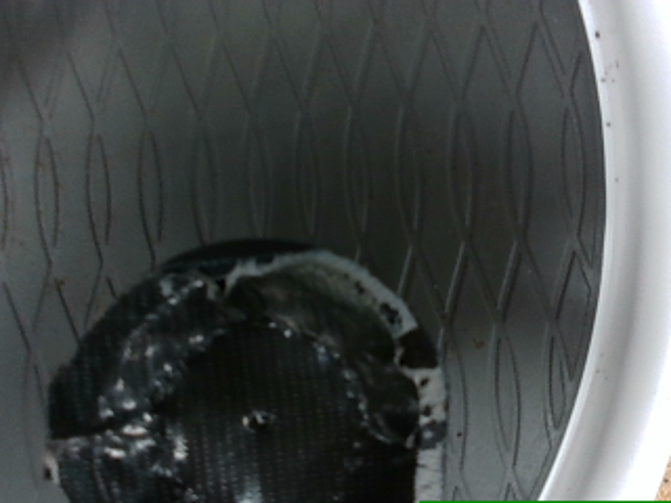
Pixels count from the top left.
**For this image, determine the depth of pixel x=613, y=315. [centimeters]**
12.0

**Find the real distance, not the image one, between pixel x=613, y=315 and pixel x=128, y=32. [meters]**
0.105

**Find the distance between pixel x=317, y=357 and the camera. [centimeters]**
8.9

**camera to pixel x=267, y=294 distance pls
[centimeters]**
8.6

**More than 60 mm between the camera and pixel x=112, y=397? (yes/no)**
yes

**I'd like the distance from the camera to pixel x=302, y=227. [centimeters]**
12.3

